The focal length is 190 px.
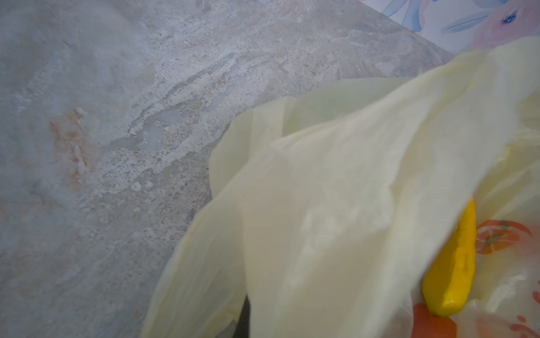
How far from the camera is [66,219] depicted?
110 millimetres

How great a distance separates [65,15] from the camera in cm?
15.4

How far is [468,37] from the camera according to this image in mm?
460

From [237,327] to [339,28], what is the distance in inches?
15.16

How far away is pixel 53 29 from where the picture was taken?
14.7cm

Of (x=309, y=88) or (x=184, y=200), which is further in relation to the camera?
(x=309, y=88)

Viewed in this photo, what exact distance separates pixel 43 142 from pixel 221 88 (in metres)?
0.129

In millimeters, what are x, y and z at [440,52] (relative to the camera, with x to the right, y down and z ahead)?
(399, -254, 431)

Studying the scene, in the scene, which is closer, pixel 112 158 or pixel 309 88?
pixel 112 158

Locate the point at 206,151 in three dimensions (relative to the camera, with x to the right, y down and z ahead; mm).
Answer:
(-49, -15, 154)

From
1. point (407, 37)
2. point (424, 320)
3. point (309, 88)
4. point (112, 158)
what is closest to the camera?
point (112, 158)

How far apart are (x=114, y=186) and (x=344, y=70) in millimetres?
293

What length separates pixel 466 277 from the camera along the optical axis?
0.166 m

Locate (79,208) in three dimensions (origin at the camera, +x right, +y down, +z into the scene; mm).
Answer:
(-112, 20, 113)

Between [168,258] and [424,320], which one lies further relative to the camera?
[424,320]

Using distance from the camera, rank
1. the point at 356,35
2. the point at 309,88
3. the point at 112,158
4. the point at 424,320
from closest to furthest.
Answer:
the point at 112,158 → the point at 424,320 → the point at 309,88 → the point at 356,35

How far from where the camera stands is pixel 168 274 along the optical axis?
11.7cm

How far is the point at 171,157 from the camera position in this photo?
0.142 m

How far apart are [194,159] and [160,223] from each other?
1.91 inches

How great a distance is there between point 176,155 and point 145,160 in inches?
0.82

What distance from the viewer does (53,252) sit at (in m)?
0.103

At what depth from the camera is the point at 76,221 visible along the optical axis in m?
0.111

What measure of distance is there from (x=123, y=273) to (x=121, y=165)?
2.52 inches
